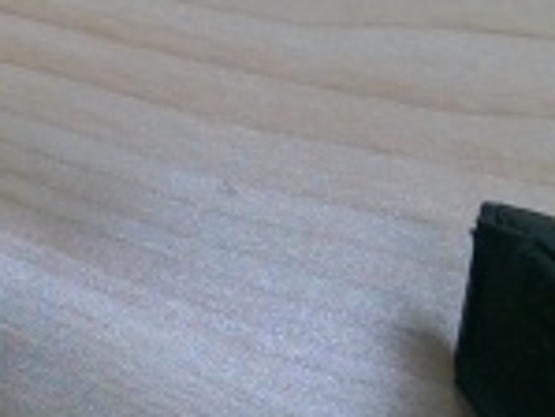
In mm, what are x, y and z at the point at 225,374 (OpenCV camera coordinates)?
(-7, 22, 109)

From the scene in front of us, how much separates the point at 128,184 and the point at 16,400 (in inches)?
1.43

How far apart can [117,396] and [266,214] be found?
35mm

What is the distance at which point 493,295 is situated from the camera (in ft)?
0.302

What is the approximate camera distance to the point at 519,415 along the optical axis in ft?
0.285

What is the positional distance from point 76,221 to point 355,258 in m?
0.041

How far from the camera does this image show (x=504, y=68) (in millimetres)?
143

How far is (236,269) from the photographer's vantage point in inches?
4.58

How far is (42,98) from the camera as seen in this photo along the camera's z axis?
12.6cm

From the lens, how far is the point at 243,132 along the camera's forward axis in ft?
0.421

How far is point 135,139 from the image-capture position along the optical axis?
0.125 metres

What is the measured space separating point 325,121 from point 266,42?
18mm

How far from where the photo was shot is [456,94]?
5.45 inches

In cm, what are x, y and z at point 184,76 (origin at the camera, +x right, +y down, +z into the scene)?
(-1.6, -2.2, 13.2)

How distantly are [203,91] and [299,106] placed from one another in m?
0.016

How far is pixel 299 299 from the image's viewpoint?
0.380ft

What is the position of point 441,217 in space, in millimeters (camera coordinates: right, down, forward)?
(24, 2, 126)
